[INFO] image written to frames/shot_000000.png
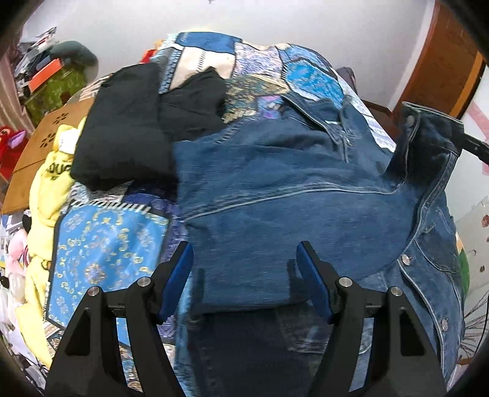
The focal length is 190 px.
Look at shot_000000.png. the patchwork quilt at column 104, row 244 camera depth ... 18.5 centimetres.
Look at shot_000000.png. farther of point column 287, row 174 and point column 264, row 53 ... Point column 264, row 53.
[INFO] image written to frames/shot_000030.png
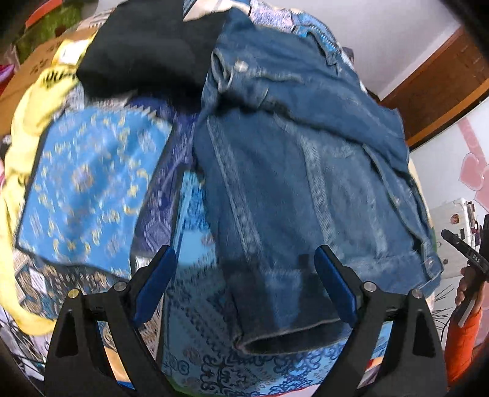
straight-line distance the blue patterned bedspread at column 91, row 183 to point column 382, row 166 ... 37.8 centimetres.
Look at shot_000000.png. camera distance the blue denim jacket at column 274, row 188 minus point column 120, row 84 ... -4.1 centimetres.
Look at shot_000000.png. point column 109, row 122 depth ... 21.0 centimetres.
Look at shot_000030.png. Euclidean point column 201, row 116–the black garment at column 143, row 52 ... 12.1 centimetres.
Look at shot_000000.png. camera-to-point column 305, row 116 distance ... 25.2 centimetres.
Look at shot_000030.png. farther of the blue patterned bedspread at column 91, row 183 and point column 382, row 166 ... Point column 382, row 166.
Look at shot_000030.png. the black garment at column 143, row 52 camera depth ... 15.1 centimetres.
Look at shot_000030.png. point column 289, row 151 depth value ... 16.9 centimetres.
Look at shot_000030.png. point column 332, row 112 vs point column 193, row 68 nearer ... Point column 193, row 68.
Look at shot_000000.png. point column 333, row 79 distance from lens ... 49.4 centimetres.
